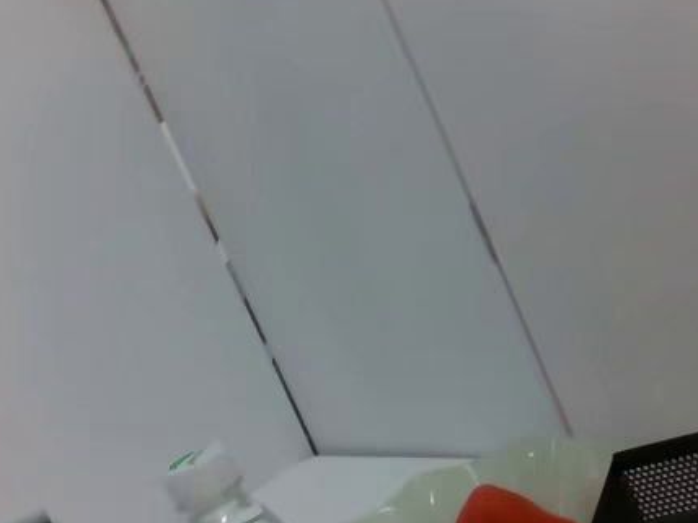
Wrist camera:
Looking through the camera, the surface at [481, 364] is about 766 mm away.
Looking through the camera, the surface at [486, 460] is about 659 mm away.
Looking through the camera, the surface at [219, 225] is about 1008 mm away.
Looking through the camera, the surface at [697, 54] is about 509 mm away.
Looking through the camera, the surface at [348, 323] is about 897 mm away.
Looking through the camera, the surface at [689, 123] is about 530 mm away.
